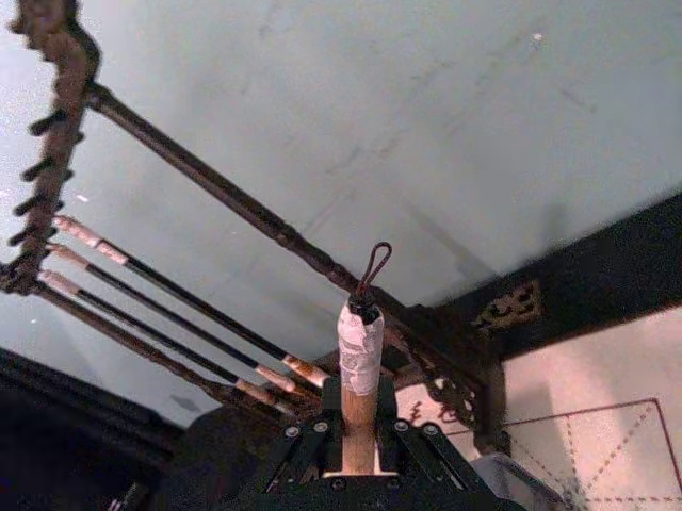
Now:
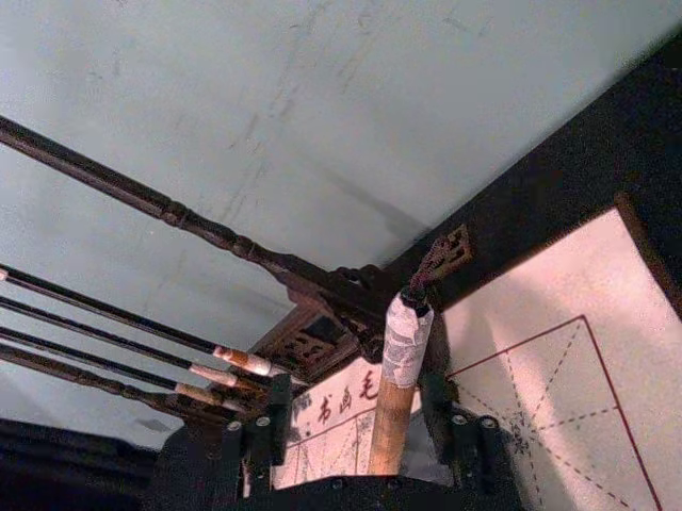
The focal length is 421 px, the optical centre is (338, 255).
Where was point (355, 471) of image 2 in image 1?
hidden
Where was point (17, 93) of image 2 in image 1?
[154, 97]
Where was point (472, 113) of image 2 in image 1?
[566, 178]
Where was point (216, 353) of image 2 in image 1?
[285, 361]
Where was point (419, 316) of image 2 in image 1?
moved
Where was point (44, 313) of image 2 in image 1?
[143, 296]
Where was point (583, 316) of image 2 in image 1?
[655, 400]
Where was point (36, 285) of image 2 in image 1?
[148, 273]
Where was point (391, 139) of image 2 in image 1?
[481, 189]
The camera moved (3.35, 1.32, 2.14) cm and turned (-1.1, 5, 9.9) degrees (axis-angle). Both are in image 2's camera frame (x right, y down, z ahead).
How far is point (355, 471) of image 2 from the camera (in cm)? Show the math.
Match in image 1: hidden, so can't triangulate
Estimated depth ≈ 32.7 cm
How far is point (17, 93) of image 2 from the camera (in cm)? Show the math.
Match in image 1: (154, 97)
Lens distortion: small
Without the rotation = (154, 97) rotated by (1.1, -5, -9.9) degrees = (80, 119)
Shift in x = 80 - 17 = 63 px
Pixels from centre = 80 - 338 = -258 px
Depth = (focal length × move right - pixels from centre × move ahead) / shift = (421 × 3.35 - (-258) × 2.14) / 63 = (1410.35 - (-552.12)) / 63 = 1962.47 / 63 = 31.2 cm
